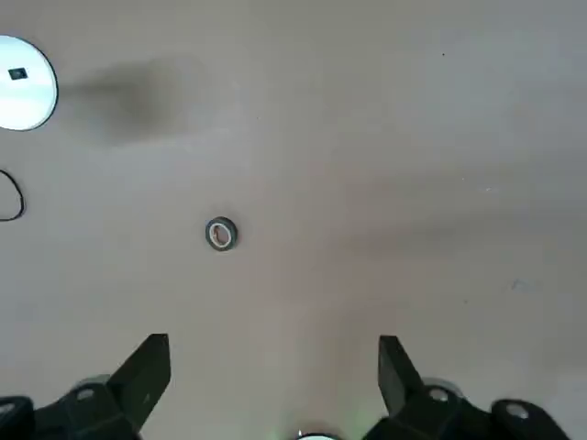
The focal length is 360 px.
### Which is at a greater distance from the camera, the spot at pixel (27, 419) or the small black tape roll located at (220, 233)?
Probably the small black tape roll located at (220, 233).

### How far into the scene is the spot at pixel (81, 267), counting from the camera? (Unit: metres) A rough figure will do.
About 0.62 m from the camera.

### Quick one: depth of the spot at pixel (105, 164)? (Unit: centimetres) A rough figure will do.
I'd estimate 58 cm.

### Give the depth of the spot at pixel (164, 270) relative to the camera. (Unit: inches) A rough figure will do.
I'd estimate 24 in.

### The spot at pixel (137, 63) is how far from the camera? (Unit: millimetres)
Around 548 mm.

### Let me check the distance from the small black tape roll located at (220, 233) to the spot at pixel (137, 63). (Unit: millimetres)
About 294 mm, straight-line.

